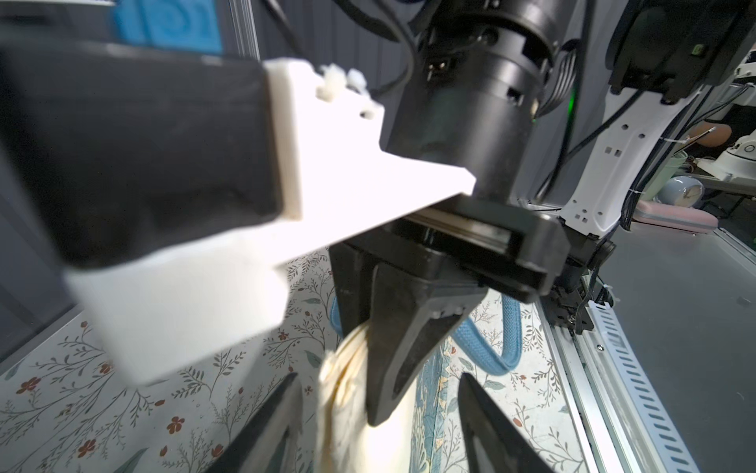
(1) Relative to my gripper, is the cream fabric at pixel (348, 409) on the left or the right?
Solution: left
